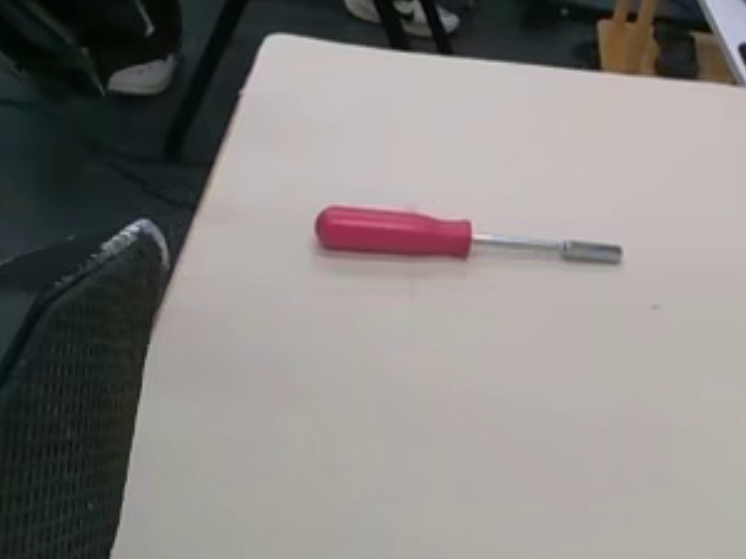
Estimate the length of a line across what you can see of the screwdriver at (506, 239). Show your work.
Real size ~ 17.5 cm
Opposite edges: (315, 227), (619, 247)
Size in the image = sqrt((619 - 315)**2 + (247 - 227)**2) = 305 px
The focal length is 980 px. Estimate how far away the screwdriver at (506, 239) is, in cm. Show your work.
Depth = focal length * real size / size in the image = 980 * 17.5 / 305 = 56.2 cm
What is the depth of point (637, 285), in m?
0.547
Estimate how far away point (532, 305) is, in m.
0.528
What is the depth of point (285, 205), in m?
0.588
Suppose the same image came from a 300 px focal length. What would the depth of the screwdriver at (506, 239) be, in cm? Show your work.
Depth = focal length * real size / size in the image = 300 * 17.5 / 305 = 17.2 cm
